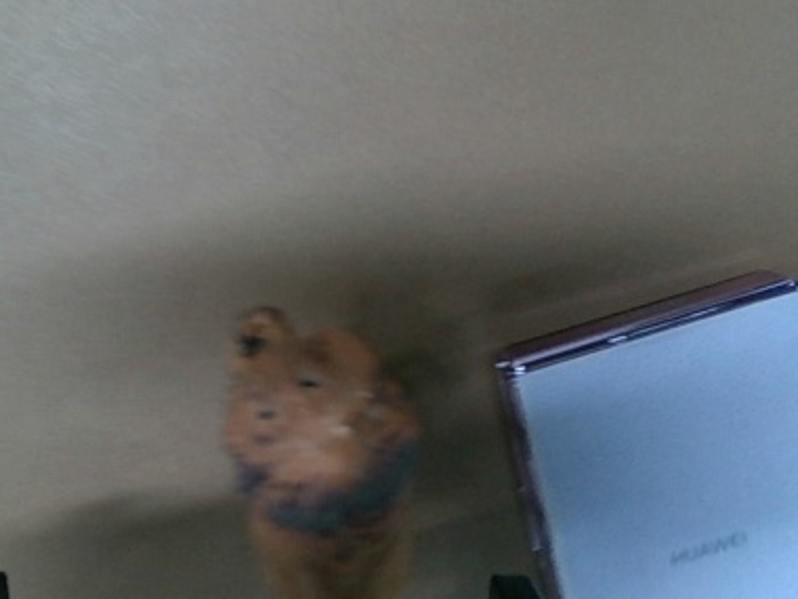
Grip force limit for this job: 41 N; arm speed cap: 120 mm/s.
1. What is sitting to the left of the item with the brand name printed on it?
A small, blurry animal figurine is to its left.
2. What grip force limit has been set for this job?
The grip force limit is 41 N.
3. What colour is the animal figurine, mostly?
Orange-brown with dark patches
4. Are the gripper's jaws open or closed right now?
The gripper looks open, with its dark tips far apart at the bottom edge.
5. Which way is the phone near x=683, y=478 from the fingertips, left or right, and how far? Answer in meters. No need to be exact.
Right: 0.10 metres
